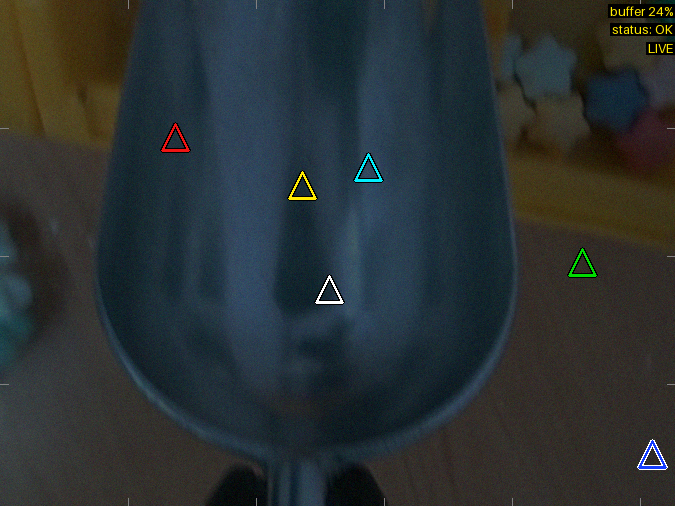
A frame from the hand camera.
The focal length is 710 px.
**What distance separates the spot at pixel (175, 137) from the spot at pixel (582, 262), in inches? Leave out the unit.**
9.0

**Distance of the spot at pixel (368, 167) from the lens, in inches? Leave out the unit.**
4.3

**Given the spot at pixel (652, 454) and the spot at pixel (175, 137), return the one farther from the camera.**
spot at pixel (652, 454)

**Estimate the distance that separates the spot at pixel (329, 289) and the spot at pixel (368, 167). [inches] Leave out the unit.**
0.8

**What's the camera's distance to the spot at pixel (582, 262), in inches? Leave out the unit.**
11.7

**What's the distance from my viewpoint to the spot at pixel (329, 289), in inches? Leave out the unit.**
4.1

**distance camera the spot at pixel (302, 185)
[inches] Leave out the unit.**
4.2

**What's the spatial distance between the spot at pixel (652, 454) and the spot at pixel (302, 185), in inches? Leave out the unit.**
10.9

